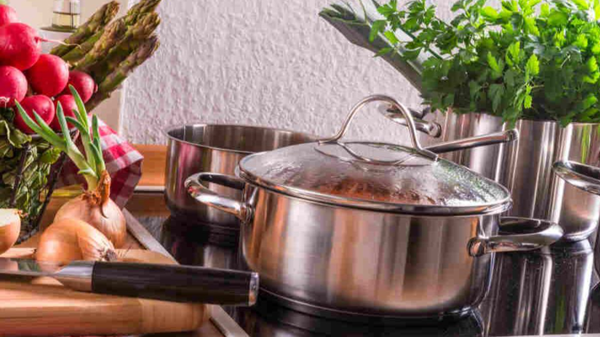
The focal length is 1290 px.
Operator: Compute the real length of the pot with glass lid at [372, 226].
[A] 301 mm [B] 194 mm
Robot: [A]
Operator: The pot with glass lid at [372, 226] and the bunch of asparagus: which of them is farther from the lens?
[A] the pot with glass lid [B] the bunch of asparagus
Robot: [B]
